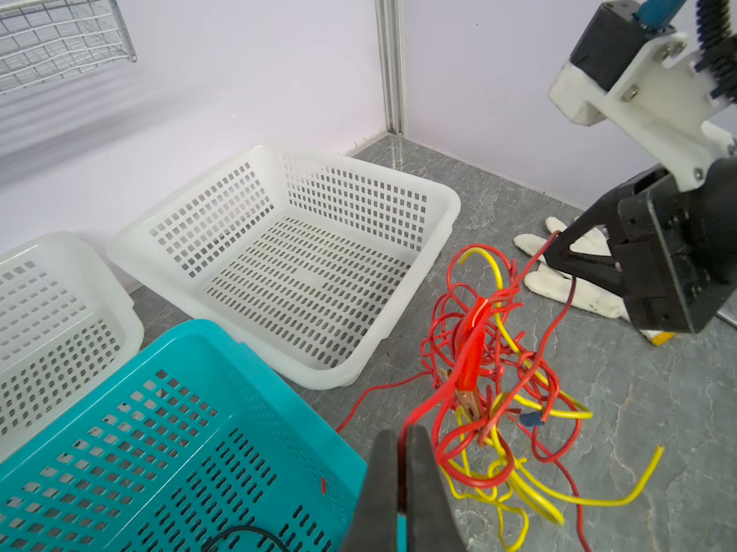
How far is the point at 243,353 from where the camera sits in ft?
0.840

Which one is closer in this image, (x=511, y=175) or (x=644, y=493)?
(x=644, y=493)

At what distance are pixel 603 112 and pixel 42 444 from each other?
0.406 metres

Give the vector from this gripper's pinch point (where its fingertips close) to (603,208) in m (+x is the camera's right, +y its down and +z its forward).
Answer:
(0.121, -0.084, 0.064)

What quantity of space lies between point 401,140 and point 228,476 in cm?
60.6

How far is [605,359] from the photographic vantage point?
0.316m

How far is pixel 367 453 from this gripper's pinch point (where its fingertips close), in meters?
0.232

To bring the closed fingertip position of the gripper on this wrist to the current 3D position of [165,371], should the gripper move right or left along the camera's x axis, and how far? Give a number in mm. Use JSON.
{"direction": "left", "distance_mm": 177}

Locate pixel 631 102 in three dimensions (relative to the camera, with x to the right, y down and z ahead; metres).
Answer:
(0.133, -0.082, 0.144)

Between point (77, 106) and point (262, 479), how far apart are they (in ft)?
1.464

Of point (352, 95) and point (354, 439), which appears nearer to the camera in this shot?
point (354, 439)

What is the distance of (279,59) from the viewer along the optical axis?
514 millimetres

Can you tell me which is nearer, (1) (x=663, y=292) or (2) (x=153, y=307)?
(1) (x=663, y=292)

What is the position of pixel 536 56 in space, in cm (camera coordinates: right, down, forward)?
(26.0, -31.7, 45.3)

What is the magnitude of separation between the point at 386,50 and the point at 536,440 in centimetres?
67.8

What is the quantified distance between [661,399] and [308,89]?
25.64 inches

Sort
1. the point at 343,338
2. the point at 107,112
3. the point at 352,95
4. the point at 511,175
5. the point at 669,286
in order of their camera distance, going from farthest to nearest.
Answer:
1. the point at 352,95
2. the point at 511,175
3. the point at 107,112
4. the point at 343,338
5. the point at 669,286

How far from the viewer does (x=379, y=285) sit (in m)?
0.416

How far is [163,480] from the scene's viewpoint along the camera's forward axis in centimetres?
30.4

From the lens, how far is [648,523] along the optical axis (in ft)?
0.765

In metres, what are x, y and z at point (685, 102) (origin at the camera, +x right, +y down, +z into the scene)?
(0.146, -0.075, 0.129)

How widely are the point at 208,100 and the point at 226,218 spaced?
0.539 ft

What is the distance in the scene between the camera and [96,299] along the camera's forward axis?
1.462ft

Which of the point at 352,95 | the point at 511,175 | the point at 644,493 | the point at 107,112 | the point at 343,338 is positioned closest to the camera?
the point at 644,493

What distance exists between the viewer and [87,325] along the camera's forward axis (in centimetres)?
44.5

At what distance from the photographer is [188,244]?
44.5cm

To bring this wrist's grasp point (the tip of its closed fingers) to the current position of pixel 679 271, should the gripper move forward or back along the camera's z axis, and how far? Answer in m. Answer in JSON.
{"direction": "forward", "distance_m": 0.031}
